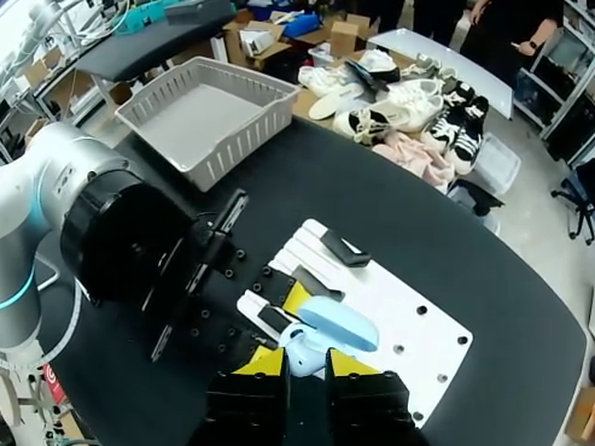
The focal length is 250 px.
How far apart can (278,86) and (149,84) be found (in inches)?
12.42

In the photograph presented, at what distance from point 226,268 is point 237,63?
1.485 meters

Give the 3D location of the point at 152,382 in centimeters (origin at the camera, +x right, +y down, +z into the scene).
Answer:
(-20.8, 21.4, 26.1)

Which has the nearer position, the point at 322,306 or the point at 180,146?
the point at 322,306

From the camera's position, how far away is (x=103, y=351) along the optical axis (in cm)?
27.7

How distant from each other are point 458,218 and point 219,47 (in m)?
1.404

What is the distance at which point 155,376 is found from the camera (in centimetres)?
26.5

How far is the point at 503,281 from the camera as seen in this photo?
316mm

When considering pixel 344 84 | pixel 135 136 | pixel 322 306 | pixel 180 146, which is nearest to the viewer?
pixel 322 306

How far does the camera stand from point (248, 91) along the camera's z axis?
48.8cm

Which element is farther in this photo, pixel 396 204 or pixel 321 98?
pixel 321 98

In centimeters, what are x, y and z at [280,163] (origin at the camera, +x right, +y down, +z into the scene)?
(-2.9, -10.1, 42.2)

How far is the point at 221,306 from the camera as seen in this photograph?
31.2 centimetres

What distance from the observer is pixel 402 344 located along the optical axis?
0.277 meters

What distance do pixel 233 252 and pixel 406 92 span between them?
892 mm

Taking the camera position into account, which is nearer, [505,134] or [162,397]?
[162,397]

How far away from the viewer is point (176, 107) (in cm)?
52.5

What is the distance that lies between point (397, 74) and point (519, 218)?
134.7 centimetres

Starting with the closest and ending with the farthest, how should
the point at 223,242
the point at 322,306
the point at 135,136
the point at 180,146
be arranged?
the point at 322,306 < the point at 223,242 < the point at 180,146 < the point at 135,136

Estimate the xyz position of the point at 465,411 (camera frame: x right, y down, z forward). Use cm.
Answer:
(24.0, 26.1, 22.7)

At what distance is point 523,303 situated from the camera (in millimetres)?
295

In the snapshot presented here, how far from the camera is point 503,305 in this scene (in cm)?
29.7

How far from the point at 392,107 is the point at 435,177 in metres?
0.271
